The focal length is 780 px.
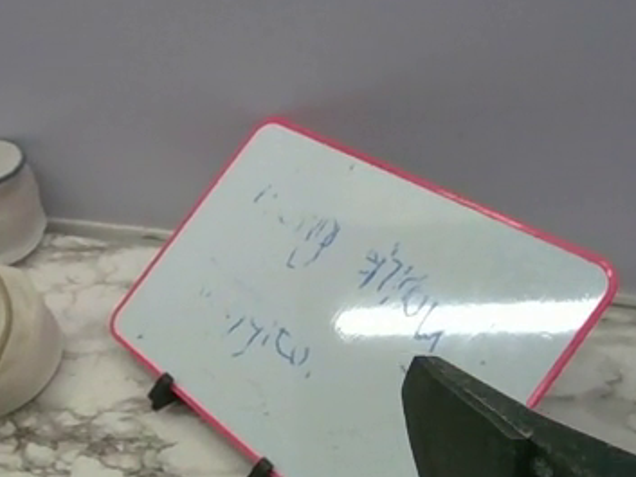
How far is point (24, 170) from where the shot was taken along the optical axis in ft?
3.234

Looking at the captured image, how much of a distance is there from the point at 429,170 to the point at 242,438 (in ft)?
1.163

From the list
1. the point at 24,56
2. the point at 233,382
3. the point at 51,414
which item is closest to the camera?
the point at 233,382

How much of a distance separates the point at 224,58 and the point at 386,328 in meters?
0.358

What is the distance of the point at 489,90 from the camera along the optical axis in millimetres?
790

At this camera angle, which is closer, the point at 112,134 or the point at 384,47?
the point at 384,47

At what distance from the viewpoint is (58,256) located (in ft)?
3.280

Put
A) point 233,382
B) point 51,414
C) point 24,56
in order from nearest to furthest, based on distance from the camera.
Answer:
point 233,382 < point 51,414 < point 24,56

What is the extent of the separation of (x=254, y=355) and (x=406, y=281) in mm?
156

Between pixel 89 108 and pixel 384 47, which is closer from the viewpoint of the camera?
pixel 384 47

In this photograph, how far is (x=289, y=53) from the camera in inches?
32.70

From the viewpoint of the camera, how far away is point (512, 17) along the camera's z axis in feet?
2.443

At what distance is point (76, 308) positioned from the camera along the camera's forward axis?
2.989ft

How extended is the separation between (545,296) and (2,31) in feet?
2.284

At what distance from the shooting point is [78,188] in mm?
1044

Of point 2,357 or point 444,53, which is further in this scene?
point 444,53

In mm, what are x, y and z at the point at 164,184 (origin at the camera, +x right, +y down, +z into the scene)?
(-198, -69, 989)

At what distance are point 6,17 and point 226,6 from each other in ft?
0.970

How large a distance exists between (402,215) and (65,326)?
417 millimetres

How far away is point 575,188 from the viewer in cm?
82.4

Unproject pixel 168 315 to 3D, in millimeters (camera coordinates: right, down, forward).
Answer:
(-156, 80, 797)

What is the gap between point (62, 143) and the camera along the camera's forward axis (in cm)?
100.2

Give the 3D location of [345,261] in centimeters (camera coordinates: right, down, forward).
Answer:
(2.3, 2.2, 74.3)
